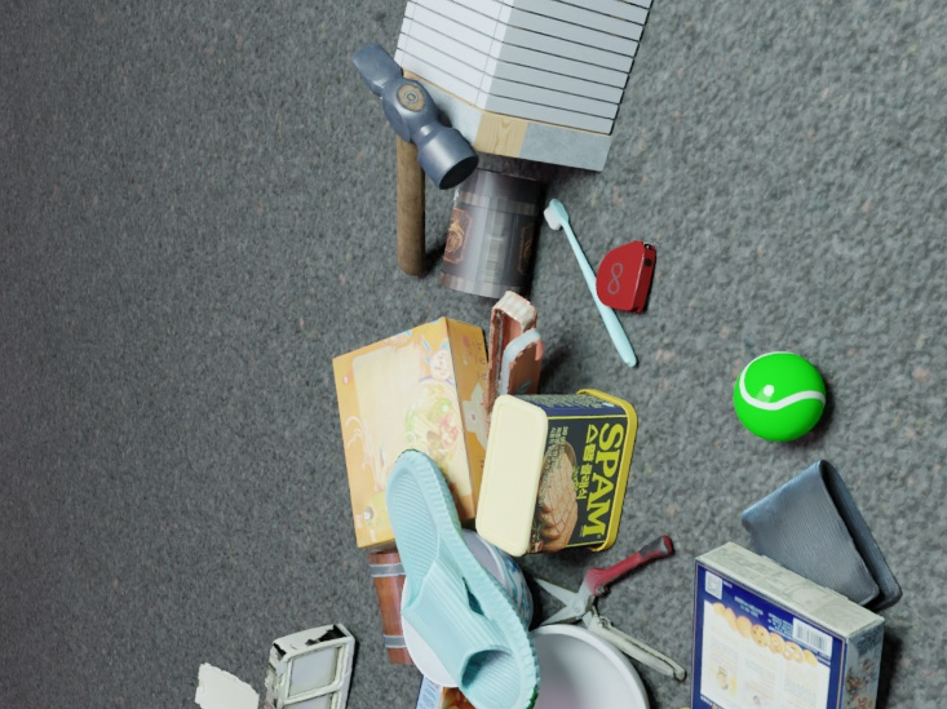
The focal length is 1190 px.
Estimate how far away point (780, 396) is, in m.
0.824
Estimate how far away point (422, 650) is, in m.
1.066
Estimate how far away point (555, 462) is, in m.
0.975
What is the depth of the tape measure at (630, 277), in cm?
99.8
